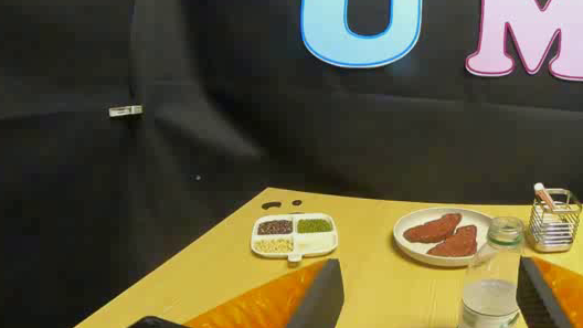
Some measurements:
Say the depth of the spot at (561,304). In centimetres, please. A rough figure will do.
8 cm
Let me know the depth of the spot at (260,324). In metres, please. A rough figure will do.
0.11 m
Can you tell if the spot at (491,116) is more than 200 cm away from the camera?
no
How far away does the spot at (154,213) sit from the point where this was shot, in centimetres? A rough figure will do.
103 cm
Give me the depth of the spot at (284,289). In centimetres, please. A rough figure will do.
13 cm
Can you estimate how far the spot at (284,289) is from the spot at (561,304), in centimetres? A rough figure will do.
10 cm
